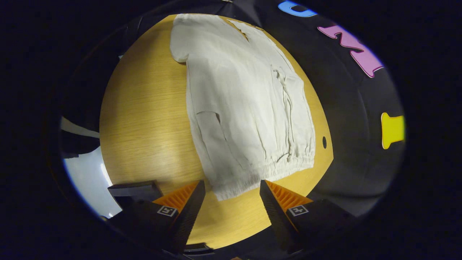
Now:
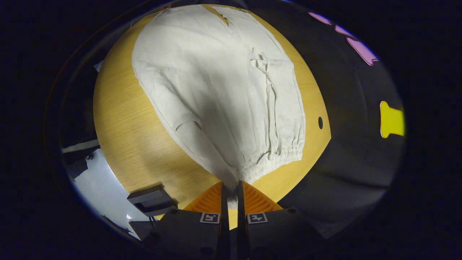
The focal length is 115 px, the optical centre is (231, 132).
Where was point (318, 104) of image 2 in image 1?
[322, 123]
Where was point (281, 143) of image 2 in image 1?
[297, 148]
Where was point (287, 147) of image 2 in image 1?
[302, 153]
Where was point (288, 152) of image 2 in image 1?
[303, 158]
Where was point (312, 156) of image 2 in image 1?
[320, 169]
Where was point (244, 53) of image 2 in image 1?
[265, 64]
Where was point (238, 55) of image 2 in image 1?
[260, 67]
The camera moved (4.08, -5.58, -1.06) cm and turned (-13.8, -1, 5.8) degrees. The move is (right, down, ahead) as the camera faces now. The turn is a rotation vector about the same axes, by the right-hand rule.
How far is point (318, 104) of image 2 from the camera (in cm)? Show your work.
Match in image 1: (322, 123)
Lens distortion: too large to triangulate
Depth: about 36.0 cm
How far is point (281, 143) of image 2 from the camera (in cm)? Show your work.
Match in image 1: (297, 148)
Lens distortion: too large to triangulate
Depth: about 23.0 cm
